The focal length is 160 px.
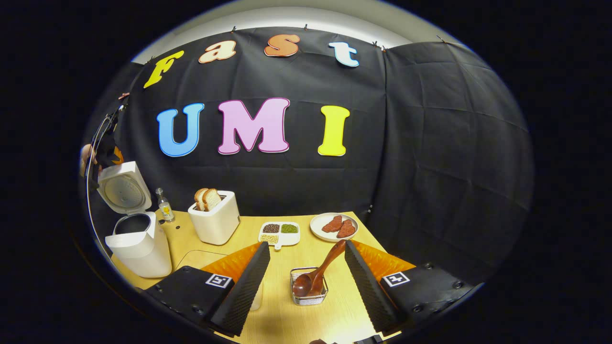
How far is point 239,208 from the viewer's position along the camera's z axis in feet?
2.399

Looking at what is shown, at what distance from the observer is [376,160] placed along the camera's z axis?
879 mm

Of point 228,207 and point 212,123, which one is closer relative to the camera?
point 228,207

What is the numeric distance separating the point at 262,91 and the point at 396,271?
81.8 centimetres

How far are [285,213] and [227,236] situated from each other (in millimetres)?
380

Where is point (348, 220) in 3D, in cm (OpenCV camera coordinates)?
(17.8, 21.7, 60.3)

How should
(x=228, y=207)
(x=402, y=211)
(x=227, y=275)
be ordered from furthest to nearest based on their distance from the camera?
(x=402, y=211), (x=228, y=207), (x=227, y=275)

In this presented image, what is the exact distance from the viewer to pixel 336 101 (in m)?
0.731

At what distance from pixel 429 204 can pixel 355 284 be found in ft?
2.092

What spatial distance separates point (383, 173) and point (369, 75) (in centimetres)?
75.1

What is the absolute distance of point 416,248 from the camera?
62.2 centimetres

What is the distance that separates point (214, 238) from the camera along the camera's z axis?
0.417 meters

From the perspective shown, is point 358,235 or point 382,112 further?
point 382,112

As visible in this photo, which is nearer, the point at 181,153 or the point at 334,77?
the point at 181,153

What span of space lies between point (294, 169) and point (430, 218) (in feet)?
2.651

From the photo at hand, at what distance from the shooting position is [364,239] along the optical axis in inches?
19.42

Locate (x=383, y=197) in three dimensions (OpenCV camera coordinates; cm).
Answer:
(49.6, 16.0, 89.4)

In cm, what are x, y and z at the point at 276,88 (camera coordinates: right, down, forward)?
(-15.0, -49.2, 63.2)

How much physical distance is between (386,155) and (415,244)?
0.657 meters

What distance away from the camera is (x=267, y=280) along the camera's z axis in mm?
314

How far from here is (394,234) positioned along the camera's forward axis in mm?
787

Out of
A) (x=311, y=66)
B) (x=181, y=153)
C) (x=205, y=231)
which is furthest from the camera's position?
(x=311, y=66)

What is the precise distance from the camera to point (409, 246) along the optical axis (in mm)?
670
